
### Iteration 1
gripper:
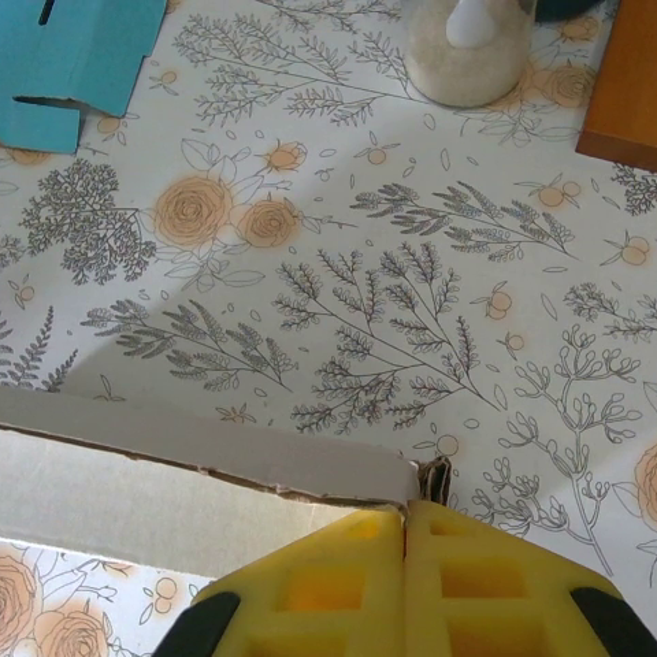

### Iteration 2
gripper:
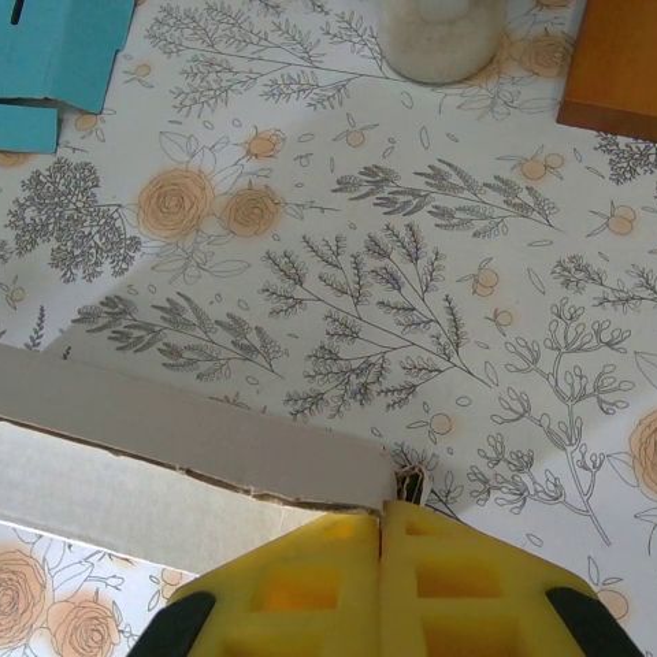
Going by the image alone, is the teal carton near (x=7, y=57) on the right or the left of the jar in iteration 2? Left
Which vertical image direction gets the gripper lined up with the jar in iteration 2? Up
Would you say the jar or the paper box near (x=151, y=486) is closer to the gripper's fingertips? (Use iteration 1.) The paper box
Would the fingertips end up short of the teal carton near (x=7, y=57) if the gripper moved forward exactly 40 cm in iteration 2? No
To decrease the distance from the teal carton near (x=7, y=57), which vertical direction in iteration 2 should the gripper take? Up
